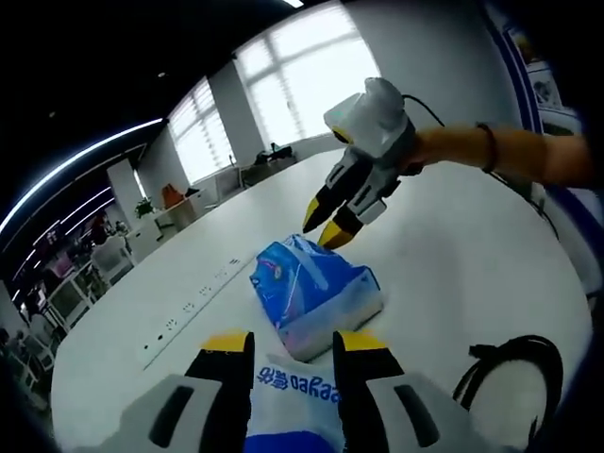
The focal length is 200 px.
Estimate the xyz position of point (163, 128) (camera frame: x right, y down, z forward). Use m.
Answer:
(-3.375, -2.797, 3.591)

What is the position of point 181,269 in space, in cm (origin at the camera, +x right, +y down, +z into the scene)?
(-28.3, 7.0, 42.4)

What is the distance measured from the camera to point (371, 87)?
124mm

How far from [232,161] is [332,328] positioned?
363.7 centimetres

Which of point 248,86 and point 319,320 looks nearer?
point 319,320

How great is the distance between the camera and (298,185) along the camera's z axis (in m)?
0.77

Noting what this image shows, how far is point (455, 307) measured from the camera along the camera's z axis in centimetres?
14.4

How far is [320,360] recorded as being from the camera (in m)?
0.15

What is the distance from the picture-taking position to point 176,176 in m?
4.19

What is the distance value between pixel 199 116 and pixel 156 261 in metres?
3.83

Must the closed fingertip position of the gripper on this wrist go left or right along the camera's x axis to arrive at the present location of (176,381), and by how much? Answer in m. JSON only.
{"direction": "left", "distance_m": 0.042}

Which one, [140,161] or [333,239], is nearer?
[333,239]

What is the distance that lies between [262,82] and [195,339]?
9.971 ft

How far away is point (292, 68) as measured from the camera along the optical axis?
182.1cm

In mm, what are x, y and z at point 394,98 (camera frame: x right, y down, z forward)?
(84, -124, 127)

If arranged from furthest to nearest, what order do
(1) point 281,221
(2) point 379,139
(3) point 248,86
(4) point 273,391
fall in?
1. (3) point 248,86
2. (1) point 281,221
3. (2) point 379,139
4. (4) point 273,391

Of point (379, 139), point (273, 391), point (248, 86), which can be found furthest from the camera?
point (248, 86)

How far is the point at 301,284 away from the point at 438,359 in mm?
136

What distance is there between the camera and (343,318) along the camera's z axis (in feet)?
0.52

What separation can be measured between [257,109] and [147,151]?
4.41 m

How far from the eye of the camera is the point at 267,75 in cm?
202.3

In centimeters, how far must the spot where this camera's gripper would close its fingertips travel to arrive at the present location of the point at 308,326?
2.7

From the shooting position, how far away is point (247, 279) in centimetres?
30.4

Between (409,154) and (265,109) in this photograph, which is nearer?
(409,154)

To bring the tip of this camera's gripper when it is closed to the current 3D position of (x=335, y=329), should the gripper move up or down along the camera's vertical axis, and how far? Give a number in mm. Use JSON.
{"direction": "down", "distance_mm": 25}

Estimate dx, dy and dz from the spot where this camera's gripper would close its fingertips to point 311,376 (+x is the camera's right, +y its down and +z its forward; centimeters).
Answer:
(1.2, 4.3, -0.8)

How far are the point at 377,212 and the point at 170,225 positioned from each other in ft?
12.67
